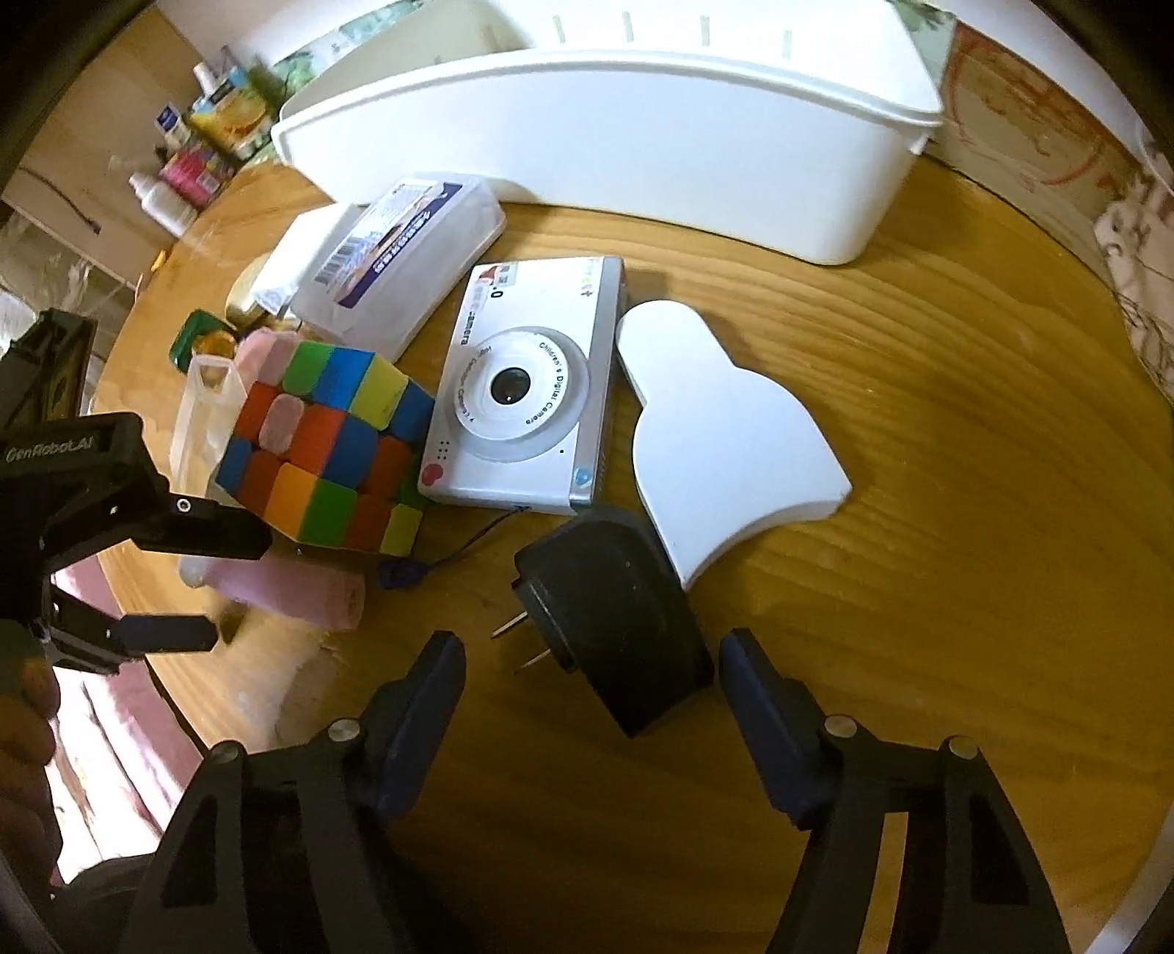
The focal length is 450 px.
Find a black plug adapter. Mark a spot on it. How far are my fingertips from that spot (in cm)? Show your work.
Where the fingertips would meet: at (597, 642), depth ≈ 12.9 cm
Black plug adapter: at (624, 616), depth ≈ 11.1 cm
Forward = object depth − fingertip depth = 11.1 − 12.9 = -1.8 cm
Right of the fingertips ≈ 0.7 cm
Down from the fingertips ≈ -1.2 cm
Straight-line distance = √(forward² + right² + down²) = √((-1.8)² + 0.7² + (-1.2)²) = 2.3 cm
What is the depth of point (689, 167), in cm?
11.7
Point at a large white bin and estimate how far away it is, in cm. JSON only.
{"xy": [624, 139], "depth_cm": 11.3}
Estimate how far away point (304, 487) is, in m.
0.100
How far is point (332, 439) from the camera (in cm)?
10.1
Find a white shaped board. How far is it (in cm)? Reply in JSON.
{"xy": [720, 456], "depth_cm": 11.7}
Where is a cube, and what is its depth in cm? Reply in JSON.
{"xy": [330, 448], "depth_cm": 10.1}
